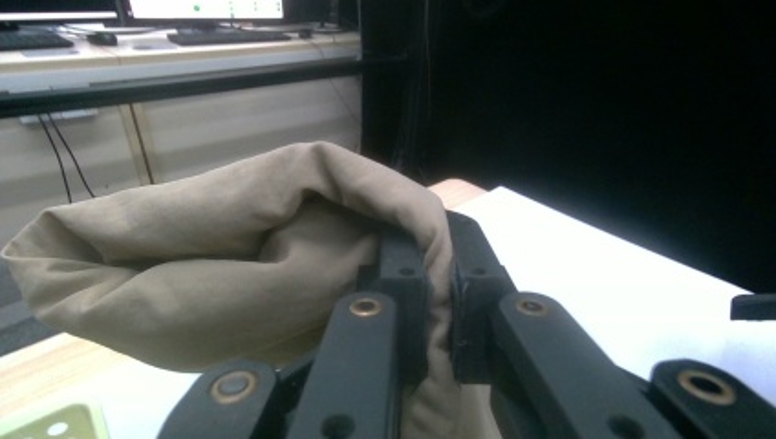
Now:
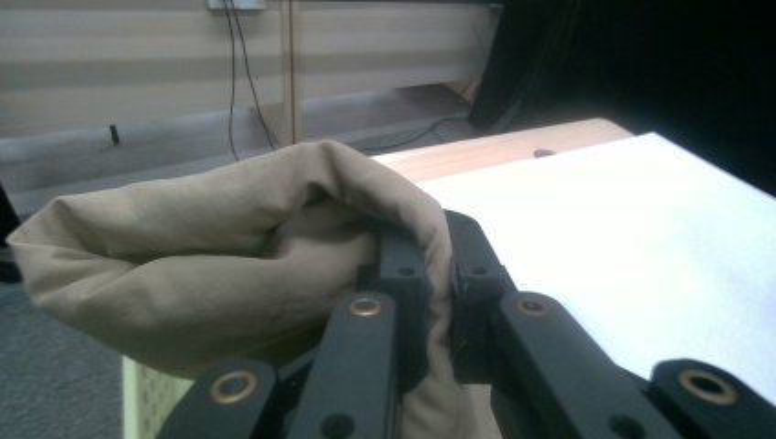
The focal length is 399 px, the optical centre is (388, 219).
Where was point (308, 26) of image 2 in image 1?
[158, 123]
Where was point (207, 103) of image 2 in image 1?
hidden
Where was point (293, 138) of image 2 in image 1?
hidden
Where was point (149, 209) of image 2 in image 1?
moved
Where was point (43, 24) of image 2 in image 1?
out of view
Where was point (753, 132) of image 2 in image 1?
[600, 160]
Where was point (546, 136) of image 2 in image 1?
hidden
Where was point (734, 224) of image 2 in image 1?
[584, 278]
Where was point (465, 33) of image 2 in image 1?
[336, 103]
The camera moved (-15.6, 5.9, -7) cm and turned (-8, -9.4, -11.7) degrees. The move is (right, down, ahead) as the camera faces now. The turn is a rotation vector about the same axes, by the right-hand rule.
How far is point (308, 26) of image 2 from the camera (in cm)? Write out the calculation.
Same point in image 1: (158, 123)
Lens distortion: small
Without the rotation = (158, 123) rotated by (8, 9.4, 11.7) degrees = (257, 33)
Shift in x = 257 − 308 = -51 px
Pixels from centre = 257 − 388 = -131 px
Depth = (focal length × move right − pixels from centre × move ahead) ÷ shift = (399 × (-15.6) − (-131) × (-7)) ÷ (-51) = (-6224.4 − 917) ÷ (-51) = -7141.4 ÷ (-51) = 140.0 cm
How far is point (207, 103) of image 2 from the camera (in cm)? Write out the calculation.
Same point in image 1: hidden, so can't triangulate
Depth ≈ 133.7 cm
